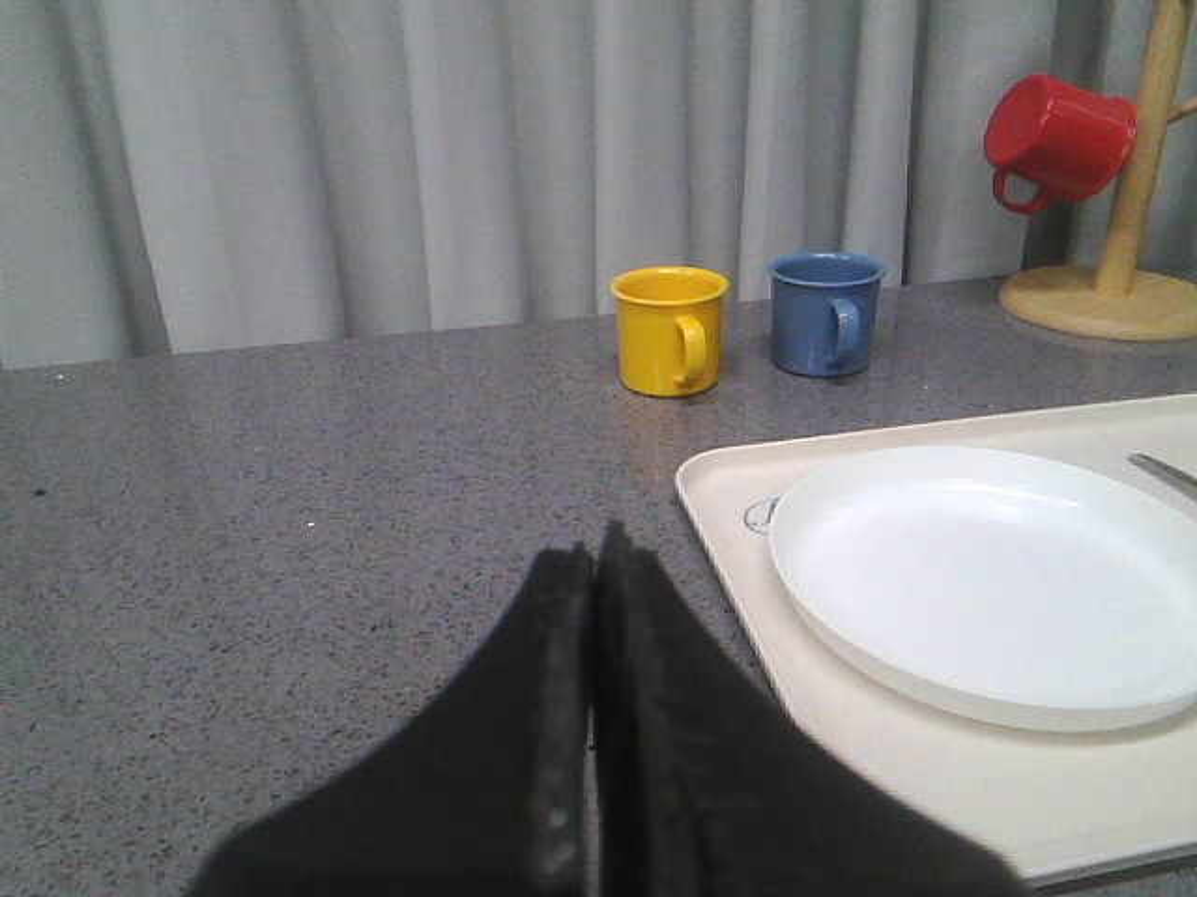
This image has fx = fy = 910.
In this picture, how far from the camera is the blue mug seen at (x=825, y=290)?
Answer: Approx. 58.1 centimetres
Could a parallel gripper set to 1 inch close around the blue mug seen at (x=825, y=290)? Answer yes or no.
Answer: No
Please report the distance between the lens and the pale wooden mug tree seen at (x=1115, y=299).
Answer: Approx. 69.6 centimetres
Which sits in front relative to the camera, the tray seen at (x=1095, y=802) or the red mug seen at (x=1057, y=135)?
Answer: The tray
